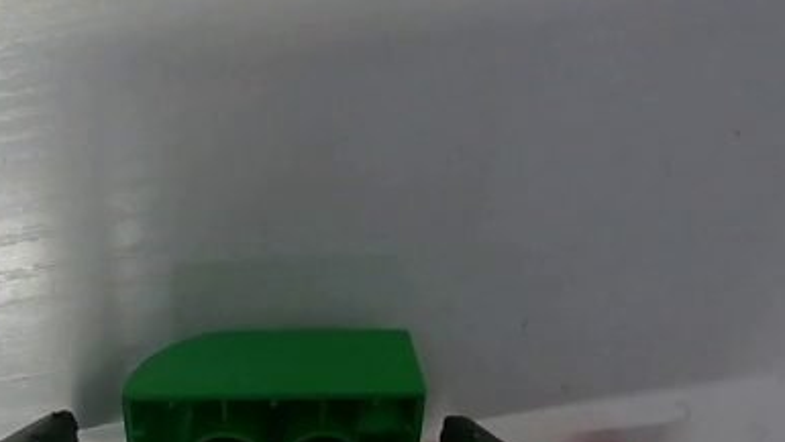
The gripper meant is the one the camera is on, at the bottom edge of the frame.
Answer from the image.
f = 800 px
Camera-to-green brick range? 13.2 cm
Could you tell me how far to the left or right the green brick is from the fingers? right 0.3 cm
